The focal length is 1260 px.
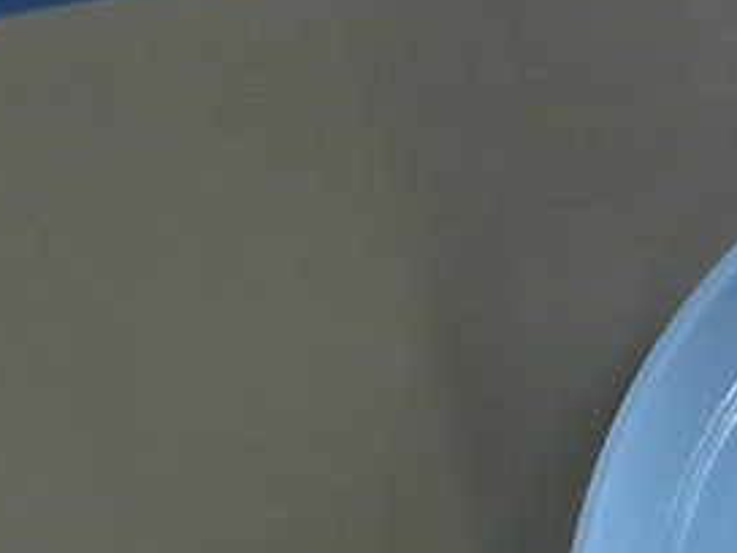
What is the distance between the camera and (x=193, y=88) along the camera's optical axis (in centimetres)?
23.0

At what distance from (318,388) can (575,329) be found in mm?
49

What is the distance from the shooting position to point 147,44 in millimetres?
230

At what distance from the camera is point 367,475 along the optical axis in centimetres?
22.7

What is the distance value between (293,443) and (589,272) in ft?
0.206

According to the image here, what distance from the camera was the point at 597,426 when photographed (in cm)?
23.0

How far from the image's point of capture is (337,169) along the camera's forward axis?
23.1 centimetres

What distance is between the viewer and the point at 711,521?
222mm

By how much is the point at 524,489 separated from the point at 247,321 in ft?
0.193

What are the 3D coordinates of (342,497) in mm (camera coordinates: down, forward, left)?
(40, 226, 5)

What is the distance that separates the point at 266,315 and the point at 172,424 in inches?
1.00

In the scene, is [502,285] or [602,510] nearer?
[602,510]

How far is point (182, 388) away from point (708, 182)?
105 millimetres

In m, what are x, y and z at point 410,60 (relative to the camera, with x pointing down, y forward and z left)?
(-0.039, 0.234, -0.008)

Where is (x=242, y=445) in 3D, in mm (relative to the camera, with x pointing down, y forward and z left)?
(30, 225, 22)

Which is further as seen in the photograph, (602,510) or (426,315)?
(426,315)

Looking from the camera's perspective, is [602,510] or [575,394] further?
[575,394]

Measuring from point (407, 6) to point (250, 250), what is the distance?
5.3 cm

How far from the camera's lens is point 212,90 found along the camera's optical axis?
23.0 cm

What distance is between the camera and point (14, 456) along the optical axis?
0.222 m

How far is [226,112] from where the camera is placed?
0.230 meters
